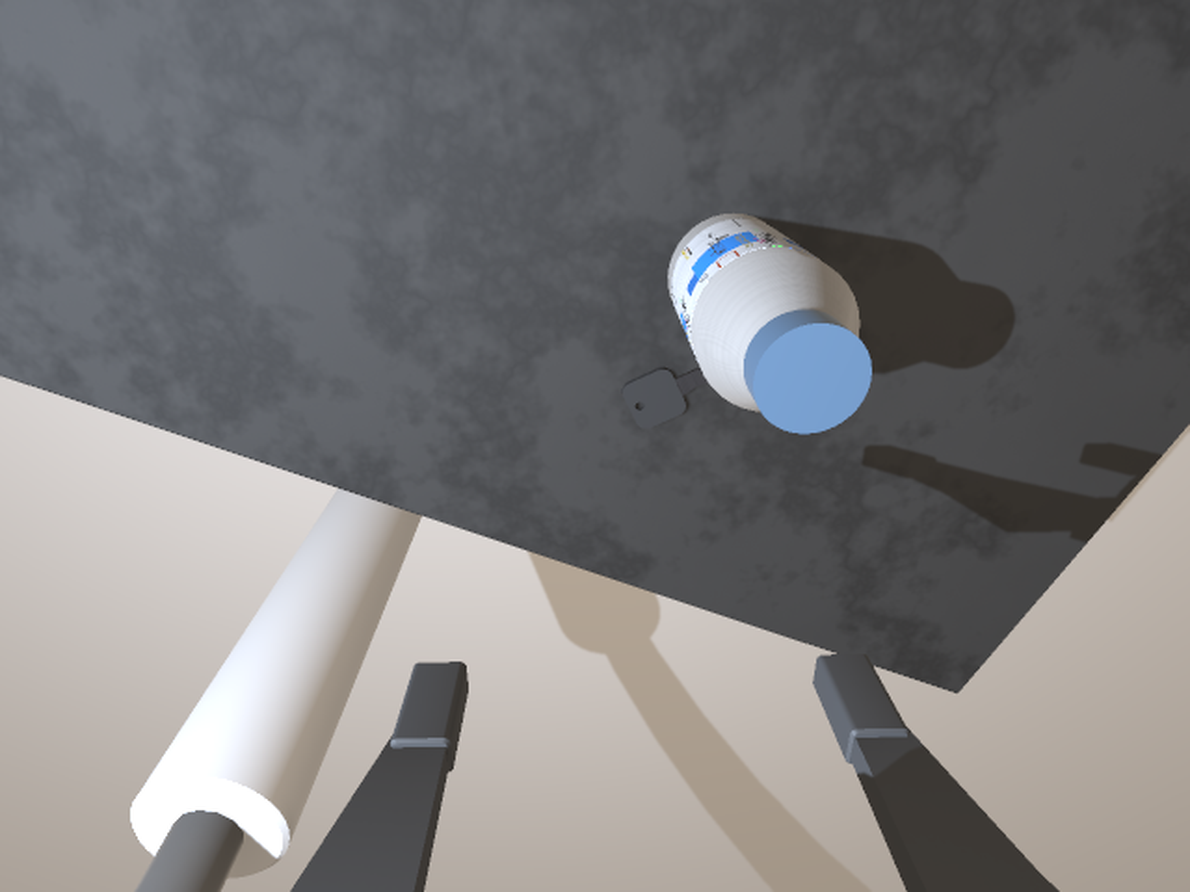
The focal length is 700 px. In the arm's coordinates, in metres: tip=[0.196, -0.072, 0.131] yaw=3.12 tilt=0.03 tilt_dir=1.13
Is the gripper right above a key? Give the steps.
Key: at (661, 394)
Spot straight below the gripper: (611, 344)
Gap right in the image ~ 0.021 m
Gap up in the image ~ -0.022 m
Image right, in the arm's axes = (cos(yaw), sin(yaw)) = (cos(3.12), sin(3.12)) = (-1.000, 0.022)
Image up, in the arm's axes = (-sin(yaw), cos(yaw)) = (-0.022, -1.000)
Move = gap right * image right + gap up * image up = 0.021 * (-1.000, 0.022) + (-0.022) * (-0.022, -1.000) = (-0.021, 0.022) m
Target = tip + move = (0.196, -0.072) + (-0.021, 0.022) = (0.175, -0.050) m
Length of the move = sqrt((-0.021)**2 + 0.022**2) = 0.030 m
Lined up (within 0.02 m)? 0.030 >= 0.02, so no
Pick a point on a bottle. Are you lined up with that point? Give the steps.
Bottle: at (770, 324)
Spot straight below the gripper: (611, 344)
Gap right in the image ~ 0.038 m
Gap up in the image ~ 0.041 m
Image right, in the arm's axes = (cos(yaw), sin(yaw)) = (cos(3.12), sin(3.12)) = (-1.000, 0.022)
Image up, in the arm's axes = (-sin(yaw), cos(yaw)) = (-0.022, -1.000)
Move = gap right * image right + gap up * image up = 0.038 * (-1.000, 0.022) + 0.041 * (-0.022, -1.000) = (-0.039, -0.040) m
Target = tip + move = (0.196, -0.072) + (-0.039, -0.040) = (0.157, -0.112) m
Length of the move = sqrt((-0.039)**2 + (-0.040)**2) = 0.056 m
Lined up (within 0.02 m)? 0.056 >= 0.02, so no
